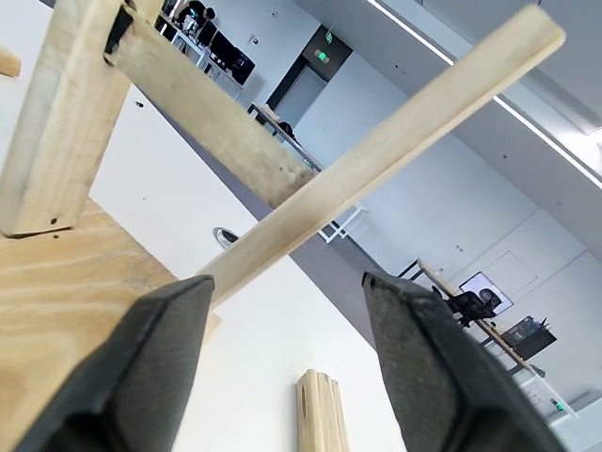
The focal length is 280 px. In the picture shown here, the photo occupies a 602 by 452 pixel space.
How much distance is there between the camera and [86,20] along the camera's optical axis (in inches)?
4.71

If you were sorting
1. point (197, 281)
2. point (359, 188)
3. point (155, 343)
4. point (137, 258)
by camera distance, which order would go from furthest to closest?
1. point (137, 258)
2. point (359, 188)
3. point (197, 281)
4. point (155, 343)

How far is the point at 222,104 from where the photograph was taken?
0.433 ft

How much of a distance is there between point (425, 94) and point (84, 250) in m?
0.205

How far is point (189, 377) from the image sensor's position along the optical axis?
82mm

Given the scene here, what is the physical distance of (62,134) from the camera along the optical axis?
141 millimetres

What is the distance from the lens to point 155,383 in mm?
63

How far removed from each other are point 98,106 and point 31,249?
0.086 m

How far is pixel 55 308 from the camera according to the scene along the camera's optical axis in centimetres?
14.4

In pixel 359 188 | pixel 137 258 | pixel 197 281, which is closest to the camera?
pixel 197 281

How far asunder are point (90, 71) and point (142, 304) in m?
0.129

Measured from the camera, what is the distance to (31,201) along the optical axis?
0.489 feet

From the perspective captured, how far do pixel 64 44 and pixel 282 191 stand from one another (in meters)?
0.114

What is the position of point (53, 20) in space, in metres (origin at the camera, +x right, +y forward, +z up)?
(-0.107, 0.121, 0.099)

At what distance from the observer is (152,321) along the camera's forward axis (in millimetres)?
65

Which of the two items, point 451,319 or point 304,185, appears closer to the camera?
point 451,319

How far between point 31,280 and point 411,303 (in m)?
0.181

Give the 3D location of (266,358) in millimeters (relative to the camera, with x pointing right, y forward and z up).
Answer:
(-27, 240, -95)

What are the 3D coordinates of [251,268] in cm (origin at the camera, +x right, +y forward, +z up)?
(-2.3, 14.0, -1.2)

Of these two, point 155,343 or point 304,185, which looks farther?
point 304,185

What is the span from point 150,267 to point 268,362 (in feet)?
0.392

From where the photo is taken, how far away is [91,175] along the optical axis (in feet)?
0.556

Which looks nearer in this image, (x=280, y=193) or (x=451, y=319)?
(x=451, y=319)
